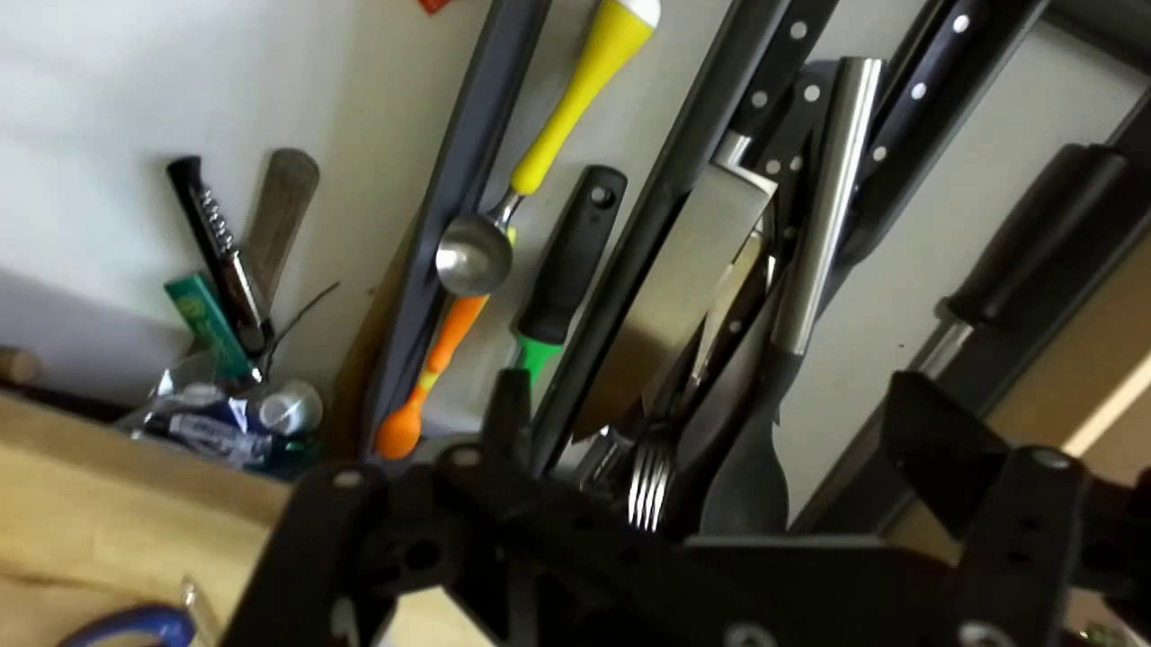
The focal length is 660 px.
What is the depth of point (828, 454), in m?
0.463
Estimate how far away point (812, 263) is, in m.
0.357
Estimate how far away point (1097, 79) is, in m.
0.346
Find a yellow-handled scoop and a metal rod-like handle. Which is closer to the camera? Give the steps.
Yellow-handled scoop: at (473, 252), depth ≈ 36.4 cm
Metal rod-like handle: at (857, 79), depth ≈ 31.9 cm
Depths: 31.9 < 36.4
Answer: metal rod-like handle
